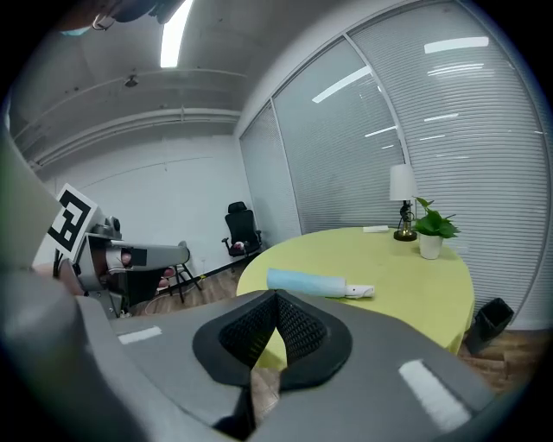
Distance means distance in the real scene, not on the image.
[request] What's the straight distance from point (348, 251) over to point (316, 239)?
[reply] Roughly 303 mm.
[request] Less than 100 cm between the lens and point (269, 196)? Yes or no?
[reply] No.
